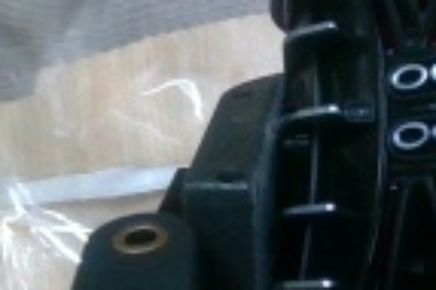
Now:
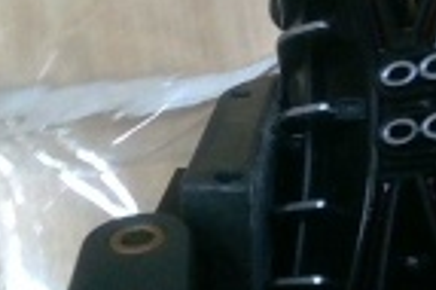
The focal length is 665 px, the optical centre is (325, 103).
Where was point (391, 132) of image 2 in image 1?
moved
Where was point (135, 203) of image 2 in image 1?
hidden
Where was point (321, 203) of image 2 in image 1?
moved
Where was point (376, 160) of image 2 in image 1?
moved
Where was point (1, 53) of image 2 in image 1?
[12, 144]
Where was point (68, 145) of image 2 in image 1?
[63, 218]
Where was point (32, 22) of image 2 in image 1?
[39, 121]
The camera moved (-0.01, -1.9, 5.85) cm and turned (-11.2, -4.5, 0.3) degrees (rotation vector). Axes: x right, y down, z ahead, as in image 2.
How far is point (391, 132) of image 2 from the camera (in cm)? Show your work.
Match in image 1: it moved, so can't triangulate
Depth: about 8.5 cm
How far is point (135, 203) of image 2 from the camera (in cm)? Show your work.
Match in image 1: hidden, so can't triangulate
Depth: about 20.6 cm
